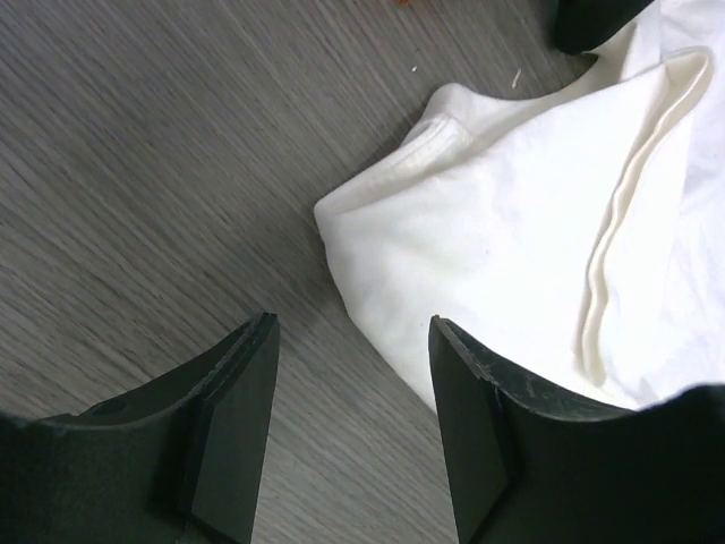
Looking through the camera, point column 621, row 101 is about 217 mm away.
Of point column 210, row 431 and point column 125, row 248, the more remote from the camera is point column 125, row 248.
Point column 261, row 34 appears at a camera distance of 165 mm.
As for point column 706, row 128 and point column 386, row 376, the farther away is point column 706, row 128.
